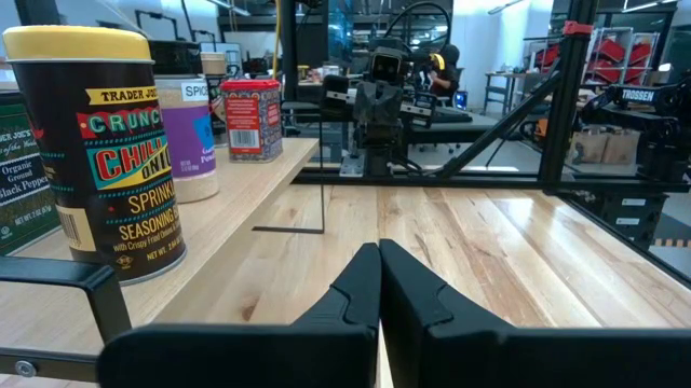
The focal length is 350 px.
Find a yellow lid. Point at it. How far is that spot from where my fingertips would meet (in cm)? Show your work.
Where the fingertips would meet: pixel (380, 258), depth ≈ 11.0 cm
Yellow lid: pixel (35, 42), depth ≈ 12.8 cm
Ahead = object depth − fingertip depth = 12.8 − 11.0 = 1.8 cm
Right of the fingertips ≈ -12.6 cm
Down from the fingertips ≈ -7.6 cm
Distance = √(ahead² + right² + down²) = √(1.8² + (-12.6)² + (-7.6)²) = 14.8 cm
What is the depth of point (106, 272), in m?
0.135
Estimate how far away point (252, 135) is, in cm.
35.6
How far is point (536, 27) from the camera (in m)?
4.220
